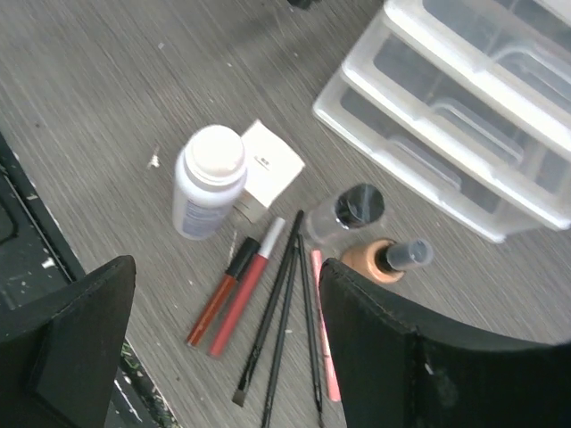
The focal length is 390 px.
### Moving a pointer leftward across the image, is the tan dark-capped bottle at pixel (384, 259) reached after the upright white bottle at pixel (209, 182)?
No

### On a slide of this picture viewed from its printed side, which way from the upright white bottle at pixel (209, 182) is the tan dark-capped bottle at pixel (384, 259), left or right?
Right

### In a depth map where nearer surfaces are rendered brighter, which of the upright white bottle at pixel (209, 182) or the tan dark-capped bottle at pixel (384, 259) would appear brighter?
The upright white bottle

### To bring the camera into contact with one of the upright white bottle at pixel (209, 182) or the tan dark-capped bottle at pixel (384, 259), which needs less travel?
The upright white bottle

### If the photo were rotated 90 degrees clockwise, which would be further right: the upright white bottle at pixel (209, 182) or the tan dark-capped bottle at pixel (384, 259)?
The upright white bottle

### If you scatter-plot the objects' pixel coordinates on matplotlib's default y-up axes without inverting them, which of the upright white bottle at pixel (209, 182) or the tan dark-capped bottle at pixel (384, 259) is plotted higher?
The tan dark-capped bottle

